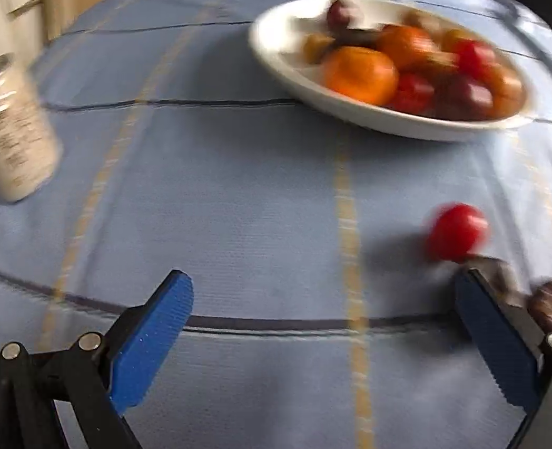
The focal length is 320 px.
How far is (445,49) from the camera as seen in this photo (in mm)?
246

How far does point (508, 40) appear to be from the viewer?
0.35m

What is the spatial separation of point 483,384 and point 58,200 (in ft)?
0.90

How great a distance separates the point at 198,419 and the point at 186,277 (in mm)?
66

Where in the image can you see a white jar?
(10, 137)

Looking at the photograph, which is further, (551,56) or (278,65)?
(551,56)

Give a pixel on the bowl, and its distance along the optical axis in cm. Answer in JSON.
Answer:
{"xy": [382, 121], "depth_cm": 17.9}

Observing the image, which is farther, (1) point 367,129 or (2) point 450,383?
(1) point 367,129

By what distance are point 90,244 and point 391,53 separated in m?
0.24

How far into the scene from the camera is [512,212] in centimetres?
17.4

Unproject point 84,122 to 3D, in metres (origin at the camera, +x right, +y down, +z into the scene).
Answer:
(-0.167, -0.079, 0.232)

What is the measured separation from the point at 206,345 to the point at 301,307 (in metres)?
0.05

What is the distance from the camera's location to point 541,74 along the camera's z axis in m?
0.29

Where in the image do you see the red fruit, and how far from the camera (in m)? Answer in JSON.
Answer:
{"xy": [455, 232], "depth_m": 0.142}

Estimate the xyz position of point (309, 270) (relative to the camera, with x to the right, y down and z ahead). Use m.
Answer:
(0.016, 0.023, 0.162)

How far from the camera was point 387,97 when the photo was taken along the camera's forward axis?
200mm

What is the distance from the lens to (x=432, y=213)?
0.581 feet

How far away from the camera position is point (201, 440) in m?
0.12

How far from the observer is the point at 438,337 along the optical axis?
137 millimetres

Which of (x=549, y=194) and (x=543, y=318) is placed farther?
(x=549, y=194)
